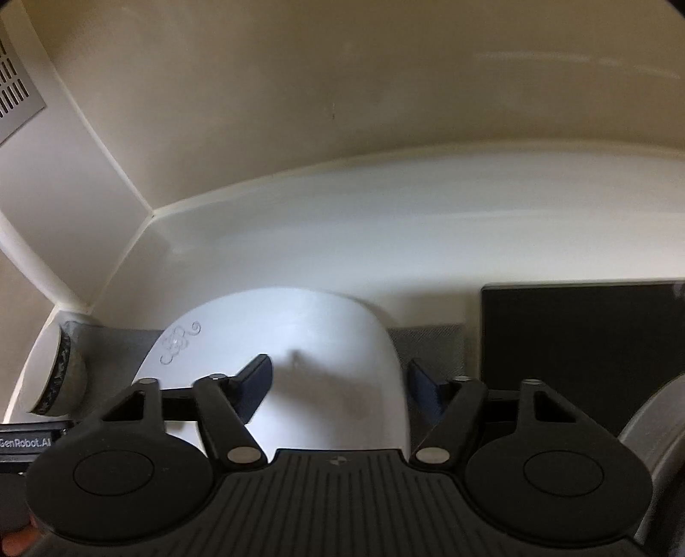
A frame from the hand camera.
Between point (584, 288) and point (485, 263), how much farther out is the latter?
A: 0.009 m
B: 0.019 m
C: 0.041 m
C: 0.041 m
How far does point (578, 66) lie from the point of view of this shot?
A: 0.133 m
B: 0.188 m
A: 0.133 m
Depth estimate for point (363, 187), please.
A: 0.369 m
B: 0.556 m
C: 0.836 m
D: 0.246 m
D: 0.246 m
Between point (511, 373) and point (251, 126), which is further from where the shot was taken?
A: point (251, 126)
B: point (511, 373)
A: point (251, 126)
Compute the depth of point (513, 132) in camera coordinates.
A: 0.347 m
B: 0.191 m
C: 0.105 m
B: 0.191 m
